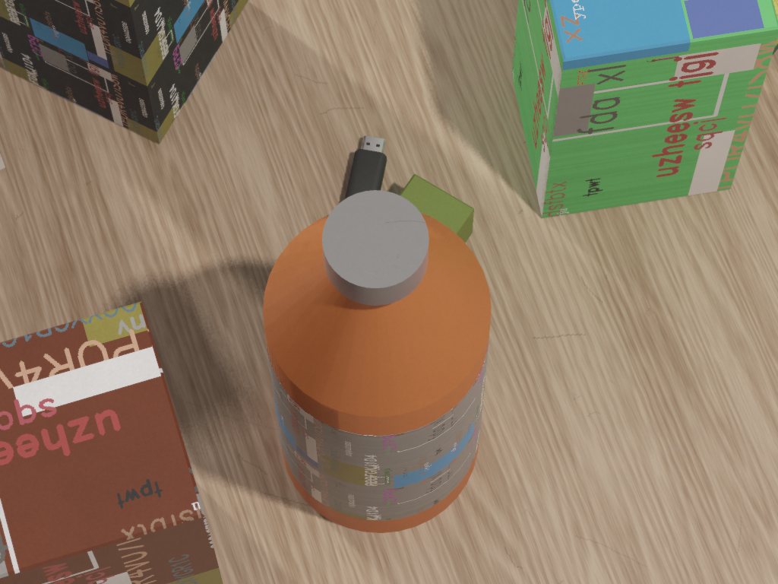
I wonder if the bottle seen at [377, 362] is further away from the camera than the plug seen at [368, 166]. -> no
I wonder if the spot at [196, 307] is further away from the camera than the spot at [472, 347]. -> yes
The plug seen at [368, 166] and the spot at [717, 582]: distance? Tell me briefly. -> approx 19.4 cm
